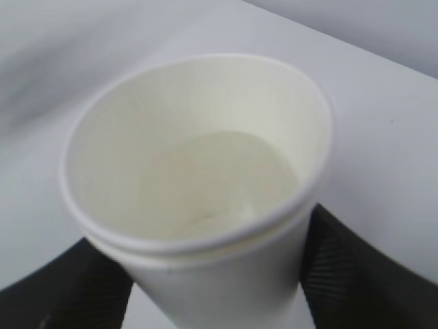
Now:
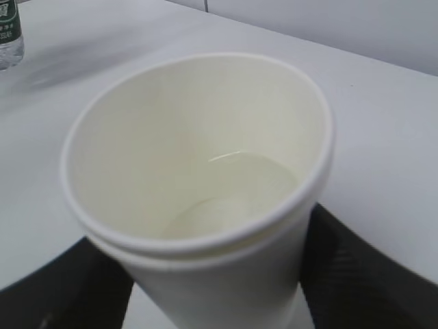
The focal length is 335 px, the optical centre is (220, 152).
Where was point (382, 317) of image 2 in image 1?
on the gripper
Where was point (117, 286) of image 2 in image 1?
on the gripper
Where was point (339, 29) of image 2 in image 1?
[368, 20]
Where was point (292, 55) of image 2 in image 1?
[311, 59]
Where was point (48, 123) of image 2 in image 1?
[39, 191]
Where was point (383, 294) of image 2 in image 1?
on the gripper
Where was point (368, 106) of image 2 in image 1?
[415, 155]
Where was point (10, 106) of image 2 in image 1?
out of view
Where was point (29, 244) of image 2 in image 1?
out of view
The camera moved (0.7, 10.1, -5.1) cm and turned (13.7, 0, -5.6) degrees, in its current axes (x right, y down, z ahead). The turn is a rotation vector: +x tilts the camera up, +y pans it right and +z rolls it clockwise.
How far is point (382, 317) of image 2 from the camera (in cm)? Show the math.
In image 1: it moves with the camera, so can't triangulate
Estimated depth ≈ 6.4 cm
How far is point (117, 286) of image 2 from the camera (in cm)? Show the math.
In image 1: it moves with the camera, so can't triangulate
Estimated depth ≈ 9.4 cm
